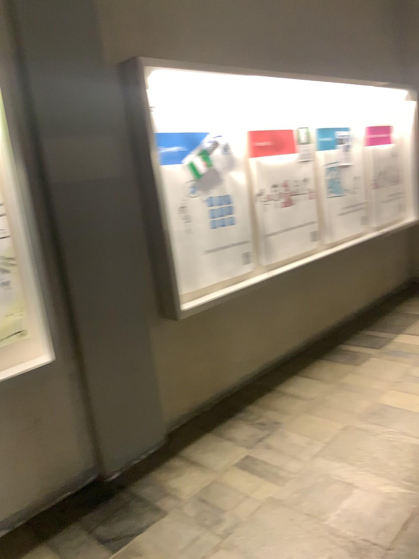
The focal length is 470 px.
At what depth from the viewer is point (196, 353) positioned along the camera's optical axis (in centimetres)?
308

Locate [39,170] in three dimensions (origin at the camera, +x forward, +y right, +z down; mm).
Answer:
(2230, -809, -492)

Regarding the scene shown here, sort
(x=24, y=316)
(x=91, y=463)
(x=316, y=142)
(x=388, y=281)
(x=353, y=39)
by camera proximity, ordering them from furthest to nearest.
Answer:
(x=388, y=281) > (x=353, y=39) > (x=316, y=142) > (x=91, y=463) > (x=24, y=316)

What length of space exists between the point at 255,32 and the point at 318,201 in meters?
1.39

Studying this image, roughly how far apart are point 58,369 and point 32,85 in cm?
134

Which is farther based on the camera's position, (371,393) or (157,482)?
(371,393)

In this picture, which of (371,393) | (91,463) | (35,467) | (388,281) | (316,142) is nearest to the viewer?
(35,467)

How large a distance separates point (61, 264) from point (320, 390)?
6.42 ft

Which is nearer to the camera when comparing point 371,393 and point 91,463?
point 91,463

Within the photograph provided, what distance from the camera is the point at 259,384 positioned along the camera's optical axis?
342cm

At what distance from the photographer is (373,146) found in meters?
4.28

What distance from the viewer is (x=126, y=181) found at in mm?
2467

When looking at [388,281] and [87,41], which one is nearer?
[87,41]

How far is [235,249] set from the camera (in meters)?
3.29

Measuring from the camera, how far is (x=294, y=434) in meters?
2.74

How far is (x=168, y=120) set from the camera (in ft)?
9.34

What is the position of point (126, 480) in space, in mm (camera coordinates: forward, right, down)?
(2525, -444, 1120)

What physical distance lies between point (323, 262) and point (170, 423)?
1.92 m

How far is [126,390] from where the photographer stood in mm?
2643

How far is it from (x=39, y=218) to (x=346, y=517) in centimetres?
196

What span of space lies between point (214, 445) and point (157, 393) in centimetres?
45

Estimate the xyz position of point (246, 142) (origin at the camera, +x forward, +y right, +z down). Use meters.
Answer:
(3.21, 0.26, -0.90)

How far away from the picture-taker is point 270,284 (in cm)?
356
